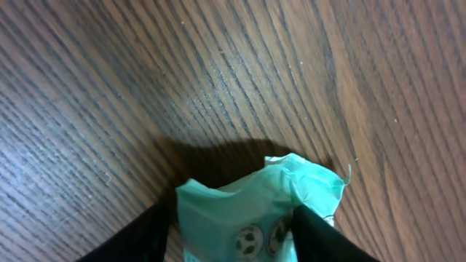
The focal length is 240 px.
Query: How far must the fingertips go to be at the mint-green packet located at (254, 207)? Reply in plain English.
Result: Straight-line range from the fingertips to the mint-green packet located at (254, 207): 0.5in.
